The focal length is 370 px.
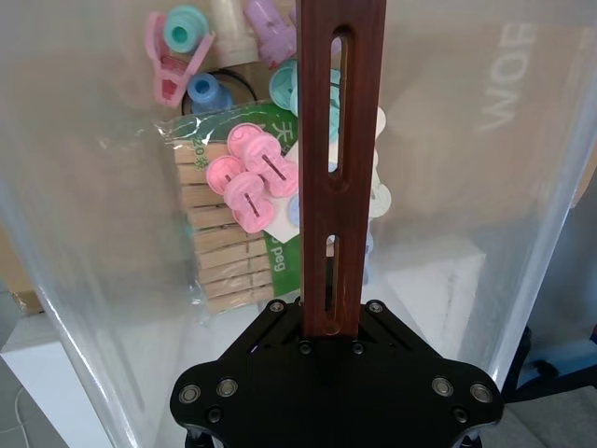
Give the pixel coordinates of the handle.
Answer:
[327,187]

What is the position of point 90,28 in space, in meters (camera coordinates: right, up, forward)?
(-0.140, 0.132, 0.245)

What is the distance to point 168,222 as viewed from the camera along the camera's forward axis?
338mm

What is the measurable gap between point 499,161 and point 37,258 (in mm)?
473

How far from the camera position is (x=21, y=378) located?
1.137 feet

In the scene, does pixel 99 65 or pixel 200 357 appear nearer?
pixel 99 65

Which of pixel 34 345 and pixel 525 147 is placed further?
pixel 525 147

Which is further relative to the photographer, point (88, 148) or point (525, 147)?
point (525, 147)

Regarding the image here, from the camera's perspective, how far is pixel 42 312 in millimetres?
367

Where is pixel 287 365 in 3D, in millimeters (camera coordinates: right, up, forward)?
(-3, -45, 117)

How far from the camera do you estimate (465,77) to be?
0.337 m

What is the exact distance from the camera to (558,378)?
1168mm

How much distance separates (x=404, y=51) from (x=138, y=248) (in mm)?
298

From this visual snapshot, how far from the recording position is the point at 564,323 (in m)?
1.581

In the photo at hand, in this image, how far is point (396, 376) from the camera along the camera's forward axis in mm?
112

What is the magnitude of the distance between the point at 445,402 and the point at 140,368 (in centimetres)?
36.2

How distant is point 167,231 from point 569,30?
42.0 centimetres

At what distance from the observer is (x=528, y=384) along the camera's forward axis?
1.601m
